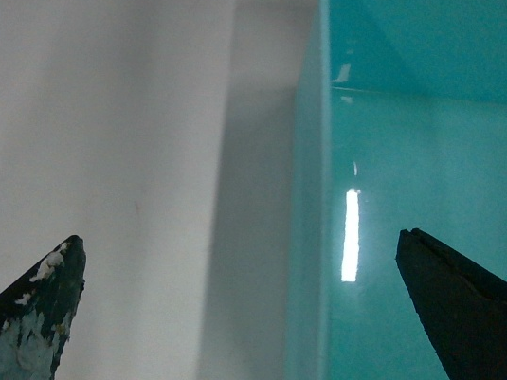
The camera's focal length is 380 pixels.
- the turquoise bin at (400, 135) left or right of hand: right
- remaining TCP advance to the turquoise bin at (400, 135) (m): 0.142
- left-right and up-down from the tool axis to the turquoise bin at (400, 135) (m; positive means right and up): [0.113, -0.040]
